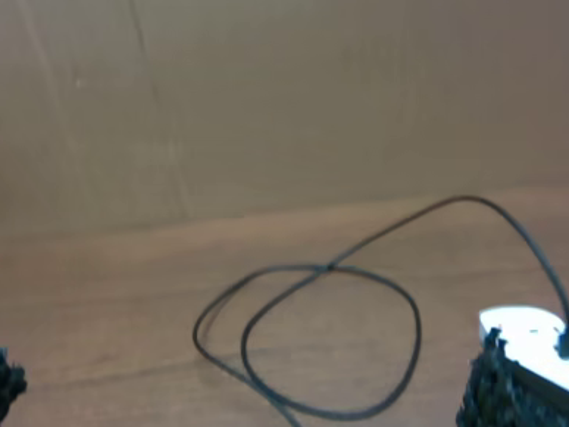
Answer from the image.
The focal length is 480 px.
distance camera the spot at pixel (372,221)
Close to 635 millimetres.

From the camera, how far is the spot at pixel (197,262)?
It's 607 millimetres away.

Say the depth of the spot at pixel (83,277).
611 millimetres.

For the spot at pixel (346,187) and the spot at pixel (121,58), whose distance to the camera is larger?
The spot at pixel (346,187) is farther.

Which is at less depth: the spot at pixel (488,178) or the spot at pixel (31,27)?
The spot at pixel (31,27) is nearer the lens.

